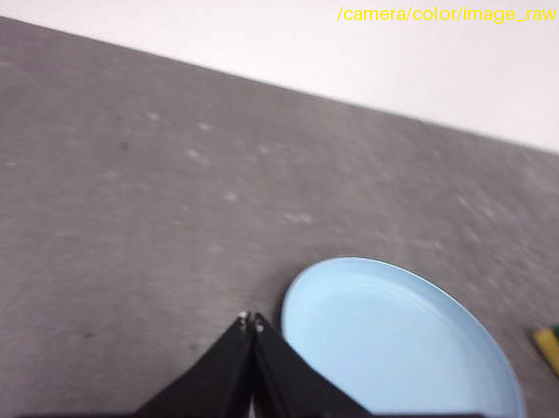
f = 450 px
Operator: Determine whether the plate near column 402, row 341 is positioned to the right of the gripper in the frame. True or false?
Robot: True
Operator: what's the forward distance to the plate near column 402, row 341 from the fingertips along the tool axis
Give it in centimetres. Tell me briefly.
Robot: Close to 22.0 cm.
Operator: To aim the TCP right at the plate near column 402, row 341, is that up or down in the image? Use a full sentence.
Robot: Head down to aim at the plate near column 402, row 341.
